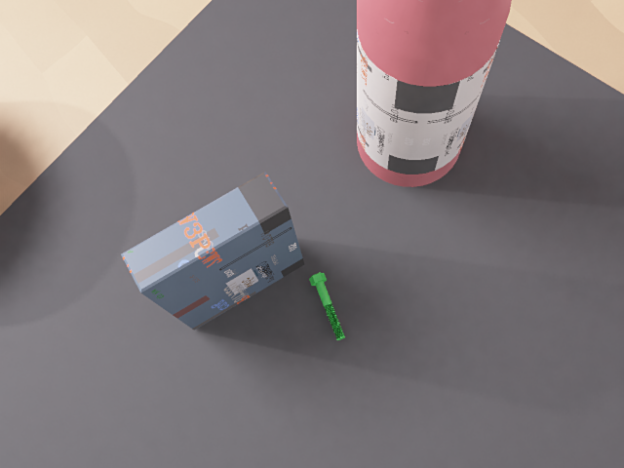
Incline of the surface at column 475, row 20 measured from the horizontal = 68 degrees
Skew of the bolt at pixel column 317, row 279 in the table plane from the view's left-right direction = 69 degrees
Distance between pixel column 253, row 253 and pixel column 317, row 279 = 2.0 in
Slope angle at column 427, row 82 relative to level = 89 degrees
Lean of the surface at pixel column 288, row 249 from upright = 0 degrees
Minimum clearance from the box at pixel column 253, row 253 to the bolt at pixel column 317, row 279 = 0.3 in
